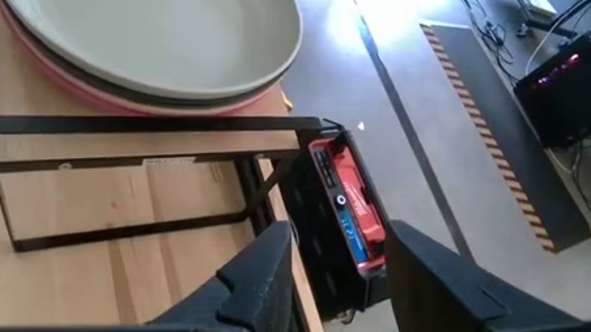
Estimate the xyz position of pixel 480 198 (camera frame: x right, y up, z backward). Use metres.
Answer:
(0.890, -0.154, -2.023)

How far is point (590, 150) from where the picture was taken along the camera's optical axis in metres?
2.730

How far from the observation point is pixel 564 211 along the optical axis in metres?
2.280

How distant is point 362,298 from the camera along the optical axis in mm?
1042

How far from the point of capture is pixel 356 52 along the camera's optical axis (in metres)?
2.156

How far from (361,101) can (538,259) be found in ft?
3.723

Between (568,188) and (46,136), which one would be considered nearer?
(46,136)

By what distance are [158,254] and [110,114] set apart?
0.588ft

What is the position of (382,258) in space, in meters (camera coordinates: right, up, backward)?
(0.222, -0.234, -1.079)

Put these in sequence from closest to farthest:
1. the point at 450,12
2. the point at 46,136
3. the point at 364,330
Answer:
the point at 46,136, the point at 364,330, the point at 450,12

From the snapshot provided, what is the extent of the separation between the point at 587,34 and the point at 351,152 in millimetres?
2075

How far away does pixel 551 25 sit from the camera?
3.143 m

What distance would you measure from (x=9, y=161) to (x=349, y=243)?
899mm

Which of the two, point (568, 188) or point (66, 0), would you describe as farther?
point (568, 188)

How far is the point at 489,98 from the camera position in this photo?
2.495m

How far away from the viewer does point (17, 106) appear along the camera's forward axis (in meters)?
0.253

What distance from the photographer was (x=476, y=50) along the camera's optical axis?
271.4cm

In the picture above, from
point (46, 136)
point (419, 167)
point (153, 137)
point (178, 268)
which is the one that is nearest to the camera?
point (46, 136)

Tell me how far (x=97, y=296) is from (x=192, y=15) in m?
0.242

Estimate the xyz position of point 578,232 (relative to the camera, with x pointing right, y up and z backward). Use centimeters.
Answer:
(152.8, -35.6, -224.9)

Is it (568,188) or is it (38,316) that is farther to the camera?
(568,188)

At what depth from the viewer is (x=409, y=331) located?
8.8cm

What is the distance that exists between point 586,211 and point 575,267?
1.462 feet
